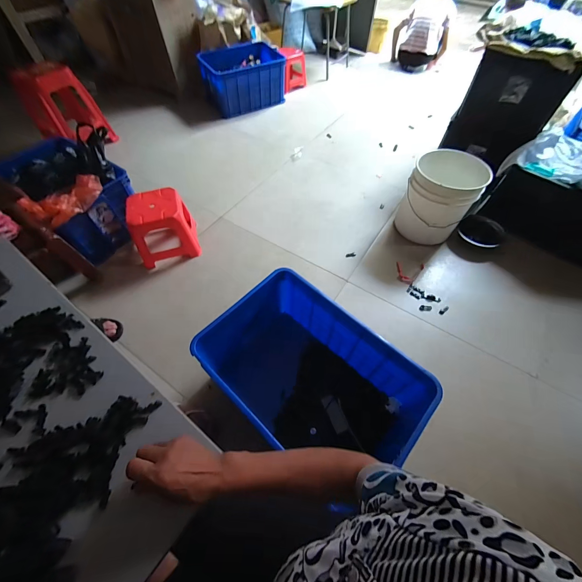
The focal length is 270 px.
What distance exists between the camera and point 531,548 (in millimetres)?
165

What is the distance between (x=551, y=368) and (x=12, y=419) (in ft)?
5.336

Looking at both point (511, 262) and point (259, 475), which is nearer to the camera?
point (259, 475)

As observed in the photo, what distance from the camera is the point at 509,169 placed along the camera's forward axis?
1.368m

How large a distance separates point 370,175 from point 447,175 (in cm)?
68.6

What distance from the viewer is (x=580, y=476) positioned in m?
0.930

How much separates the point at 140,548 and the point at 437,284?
1351 mm

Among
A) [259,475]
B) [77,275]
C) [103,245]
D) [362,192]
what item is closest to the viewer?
[259,475]

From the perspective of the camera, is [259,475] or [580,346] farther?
[580,346]

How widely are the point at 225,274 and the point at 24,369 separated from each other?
88.9cm

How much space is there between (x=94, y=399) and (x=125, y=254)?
1.076 m

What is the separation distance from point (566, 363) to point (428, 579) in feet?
4.363

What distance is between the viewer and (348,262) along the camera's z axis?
1.359m

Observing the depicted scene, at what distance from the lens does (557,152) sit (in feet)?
4.629

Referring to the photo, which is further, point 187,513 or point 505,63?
point 505,63

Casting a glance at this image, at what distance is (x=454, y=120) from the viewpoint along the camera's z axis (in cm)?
157.3

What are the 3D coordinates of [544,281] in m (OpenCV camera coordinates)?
(1.131, -0.044, 1.206)

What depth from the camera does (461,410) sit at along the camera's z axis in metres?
1.050

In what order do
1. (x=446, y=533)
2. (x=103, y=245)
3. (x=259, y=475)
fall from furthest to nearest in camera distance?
(x=103, y=245), (x=259, y=475), (x=446, y=533)

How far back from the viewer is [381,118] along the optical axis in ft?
7.652

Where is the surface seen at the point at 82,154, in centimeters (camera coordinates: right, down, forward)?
(-94.8, -62.0, 119.0)

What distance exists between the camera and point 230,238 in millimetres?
1378

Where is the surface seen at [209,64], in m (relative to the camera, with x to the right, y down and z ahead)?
(-0.665, -1.846, 2.136)
